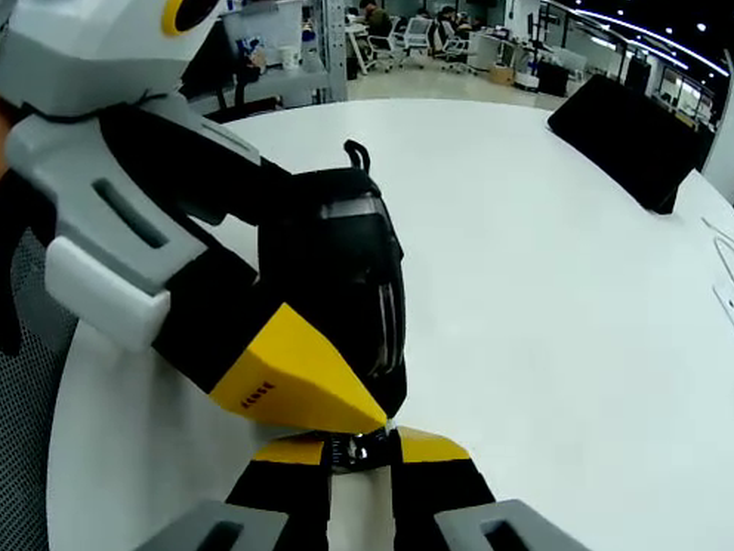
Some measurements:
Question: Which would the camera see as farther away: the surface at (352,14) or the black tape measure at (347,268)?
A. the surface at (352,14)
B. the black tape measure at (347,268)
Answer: A

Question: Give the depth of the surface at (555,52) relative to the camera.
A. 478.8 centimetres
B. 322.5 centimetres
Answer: B

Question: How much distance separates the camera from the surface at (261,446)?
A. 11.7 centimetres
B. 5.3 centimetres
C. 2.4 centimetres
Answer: A

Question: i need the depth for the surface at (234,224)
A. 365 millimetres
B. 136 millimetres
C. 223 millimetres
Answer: C

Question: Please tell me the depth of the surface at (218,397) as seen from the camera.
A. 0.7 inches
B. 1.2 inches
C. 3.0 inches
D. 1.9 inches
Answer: C

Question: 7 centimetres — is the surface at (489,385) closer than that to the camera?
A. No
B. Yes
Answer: A

